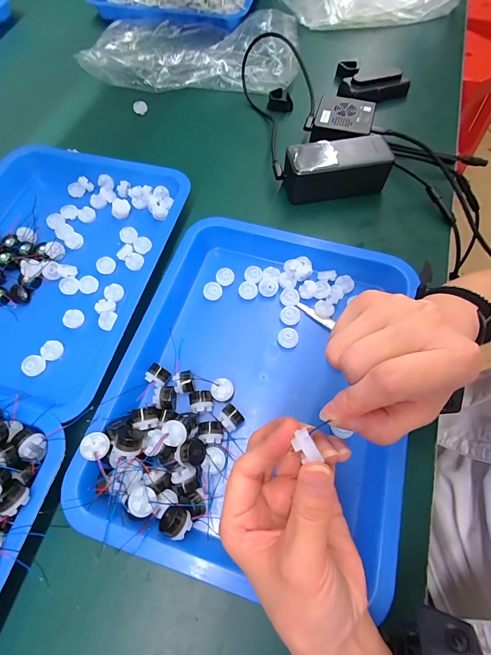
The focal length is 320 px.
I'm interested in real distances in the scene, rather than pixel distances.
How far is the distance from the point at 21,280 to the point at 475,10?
222.8 cm

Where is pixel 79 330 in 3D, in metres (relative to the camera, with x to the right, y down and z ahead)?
(-0.181, 0.003, 0.349)

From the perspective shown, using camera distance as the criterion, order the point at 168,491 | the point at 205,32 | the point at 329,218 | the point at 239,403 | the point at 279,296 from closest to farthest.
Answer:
the point at 168,491, the point at 239,403, the point at 279,296, the point at 329,218, the point at 205,32

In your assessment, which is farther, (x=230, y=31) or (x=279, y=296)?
(x=230, y=31)

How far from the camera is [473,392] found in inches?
14.17

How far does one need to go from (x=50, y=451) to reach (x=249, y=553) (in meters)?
0.19

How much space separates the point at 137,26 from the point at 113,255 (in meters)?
0.53

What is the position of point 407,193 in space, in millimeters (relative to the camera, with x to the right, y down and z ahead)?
(218, -180, 430)

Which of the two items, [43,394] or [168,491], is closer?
[168,491]

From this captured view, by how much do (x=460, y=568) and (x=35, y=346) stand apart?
48.6 cm

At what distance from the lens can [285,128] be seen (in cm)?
50.2

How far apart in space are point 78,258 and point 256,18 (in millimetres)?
548

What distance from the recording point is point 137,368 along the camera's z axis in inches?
12.45

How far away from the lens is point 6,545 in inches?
9.36

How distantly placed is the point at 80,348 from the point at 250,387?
0.18 metres

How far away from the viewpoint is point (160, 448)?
26.5 cm

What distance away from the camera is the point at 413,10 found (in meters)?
0.69

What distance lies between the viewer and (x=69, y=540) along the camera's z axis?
257 millimetres

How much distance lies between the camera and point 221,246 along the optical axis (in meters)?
0.38

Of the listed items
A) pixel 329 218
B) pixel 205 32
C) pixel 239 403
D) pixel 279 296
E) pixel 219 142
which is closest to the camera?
pixel 239 403

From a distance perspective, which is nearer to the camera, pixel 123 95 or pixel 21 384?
pixel 21 384

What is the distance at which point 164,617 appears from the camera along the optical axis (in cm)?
24.7

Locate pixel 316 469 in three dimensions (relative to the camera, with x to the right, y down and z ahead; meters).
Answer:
(0.035, 0.069, 0.155)
